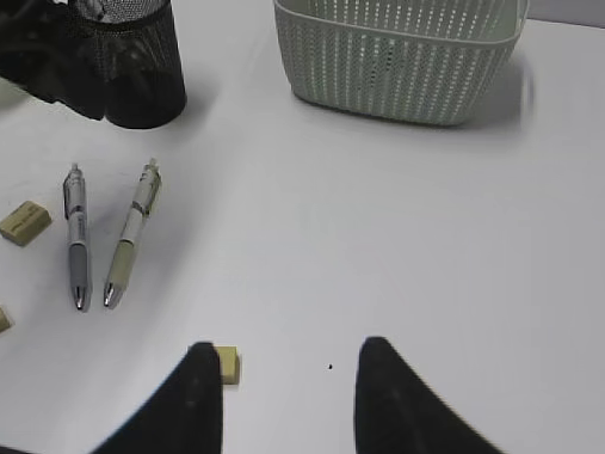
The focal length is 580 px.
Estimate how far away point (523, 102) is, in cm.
54.4
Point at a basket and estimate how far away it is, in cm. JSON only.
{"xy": [405, 60], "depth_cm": 46.7}
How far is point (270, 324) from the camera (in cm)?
39.5
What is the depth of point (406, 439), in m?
0.083
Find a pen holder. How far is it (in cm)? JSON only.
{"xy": [131, 47], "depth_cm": 46.4}
